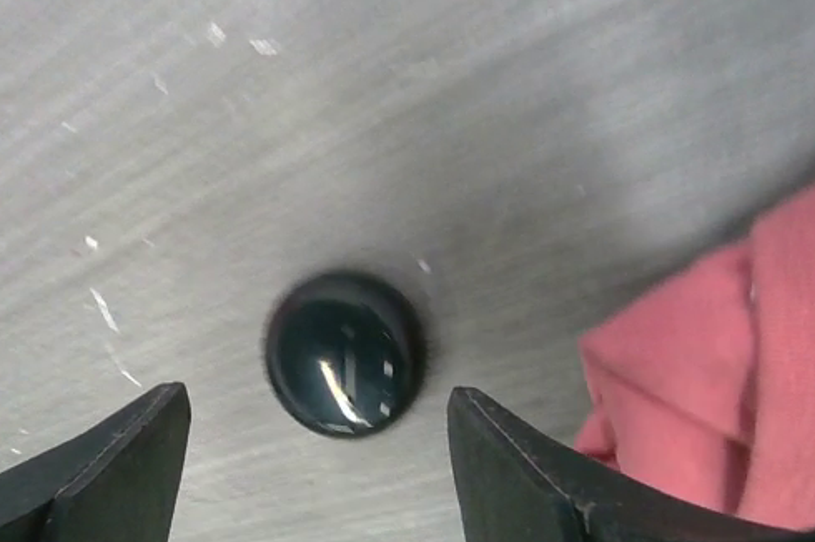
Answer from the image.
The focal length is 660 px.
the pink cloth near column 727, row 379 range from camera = 0.127 m
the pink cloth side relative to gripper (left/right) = Right
